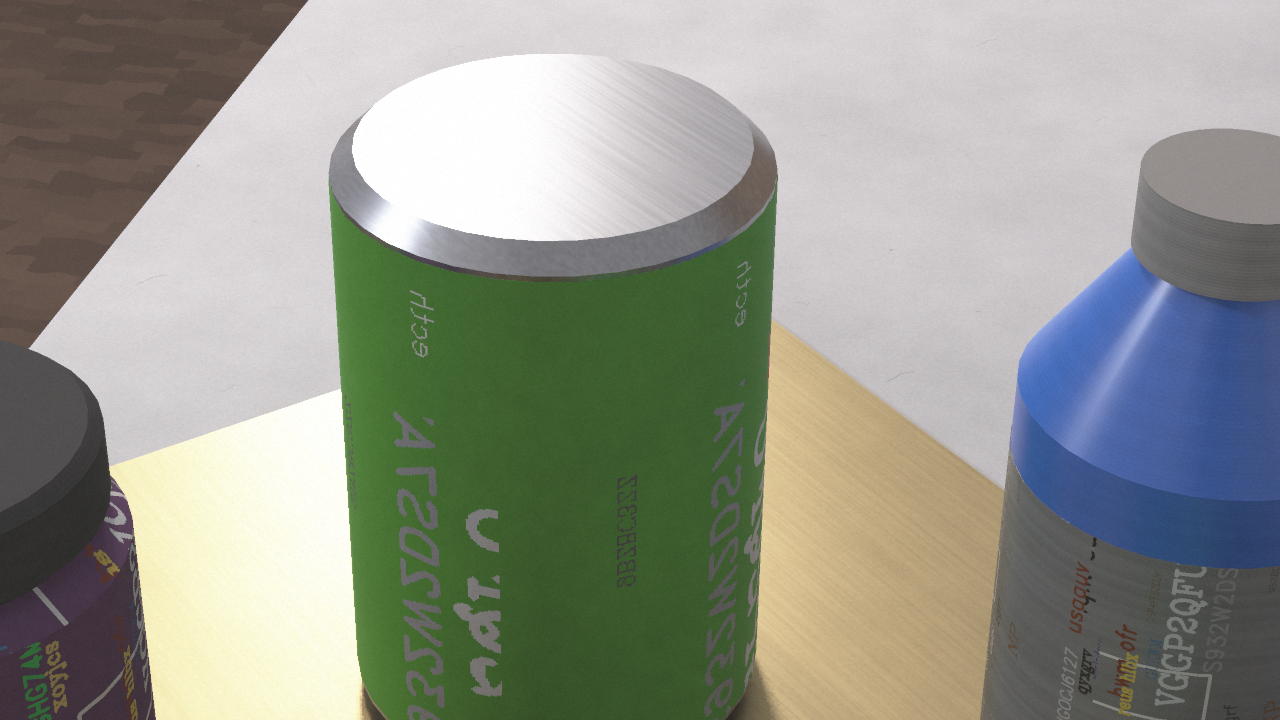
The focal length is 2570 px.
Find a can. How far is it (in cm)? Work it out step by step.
Location: (554, 390)
Edge pixels: (341, 387), (767, 387)
Apparent size = 767 − 341 = 426 px
Actual size ≈ 7.2 cm
Depth = focal length × actual size ÷ apparent size = 2570 × 7.2 ÷ 426 = 43.4 cm
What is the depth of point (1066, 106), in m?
0.685
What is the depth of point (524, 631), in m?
0.432
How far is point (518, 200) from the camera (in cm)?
40.6
